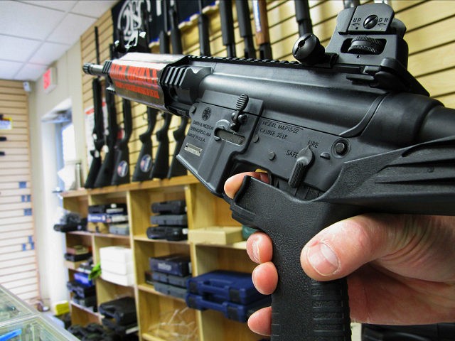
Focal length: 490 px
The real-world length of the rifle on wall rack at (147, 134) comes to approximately 1.03 metres.
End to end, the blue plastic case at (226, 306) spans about 0.39 metres.
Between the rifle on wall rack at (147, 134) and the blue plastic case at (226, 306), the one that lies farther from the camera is the rifle on wall rack.
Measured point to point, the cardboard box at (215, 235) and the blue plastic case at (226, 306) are 0.34 metres apart.
